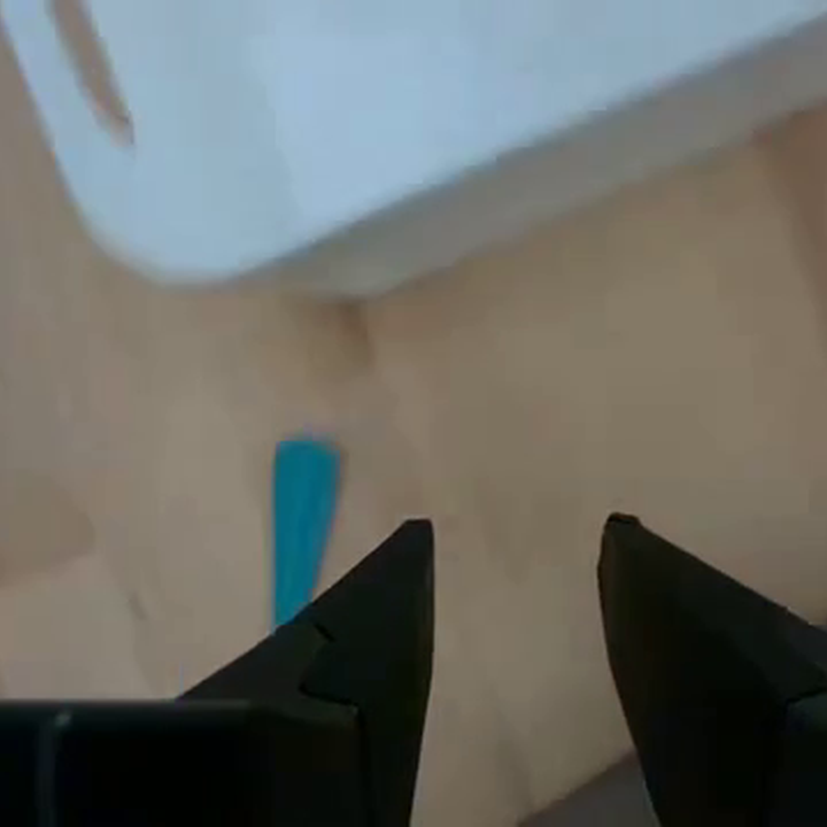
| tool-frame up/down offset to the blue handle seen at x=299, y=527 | 40 mm down |
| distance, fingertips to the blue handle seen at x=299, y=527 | 102 mm |
